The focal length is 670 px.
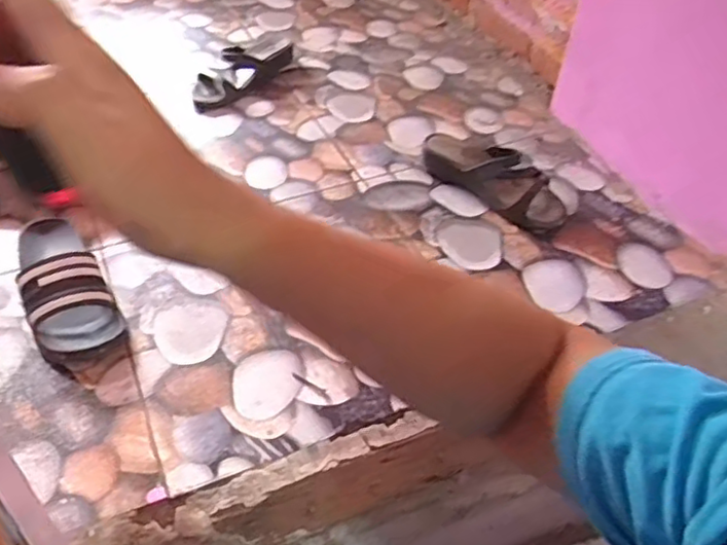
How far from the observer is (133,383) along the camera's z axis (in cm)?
75.4

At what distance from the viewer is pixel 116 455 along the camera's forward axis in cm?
68.9

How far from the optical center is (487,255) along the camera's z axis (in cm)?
92.6

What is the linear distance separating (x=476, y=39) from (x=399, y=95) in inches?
10.37

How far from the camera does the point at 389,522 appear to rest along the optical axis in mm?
730

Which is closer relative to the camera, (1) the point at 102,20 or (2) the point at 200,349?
(2) the point at 200,349

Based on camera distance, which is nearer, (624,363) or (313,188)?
(624,363)

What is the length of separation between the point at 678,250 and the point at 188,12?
43.40 inches

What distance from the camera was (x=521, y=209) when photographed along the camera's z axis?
3.099 feet

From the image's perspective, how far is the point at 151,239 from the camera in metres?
0.259

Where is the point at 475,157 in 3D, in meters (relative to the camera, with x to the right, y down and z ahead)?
(0.170, -0.174, 1.028)

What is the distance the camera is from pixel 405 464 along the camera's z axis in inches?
28.48

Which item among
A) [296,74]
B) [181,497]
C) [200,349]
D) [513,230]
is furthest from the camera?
[296,74]

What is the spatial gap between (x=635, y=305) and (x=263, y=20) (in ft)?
3.250

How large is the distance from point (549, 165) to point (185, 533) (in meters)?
0.752

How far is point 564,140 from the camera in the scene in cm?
111.0

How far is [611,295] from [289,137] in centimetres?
56.0

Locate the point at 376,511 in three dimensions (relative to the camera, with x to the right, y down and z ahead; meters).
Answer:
(0.014, 0.254, 0.715)

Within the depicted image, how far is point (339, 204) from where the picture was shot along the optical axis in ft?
3.246

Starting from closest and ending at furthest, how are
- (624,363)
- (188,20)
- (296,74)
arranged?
(624,363)
(296,74)
(188,20)

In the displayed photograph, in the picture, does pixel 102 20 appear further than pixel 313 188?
Yes

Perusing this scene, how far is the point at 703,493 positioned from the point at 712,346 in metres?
0.628

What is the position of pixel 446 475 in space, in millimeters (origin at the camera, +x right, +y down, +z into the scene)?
(90, 221, 736)
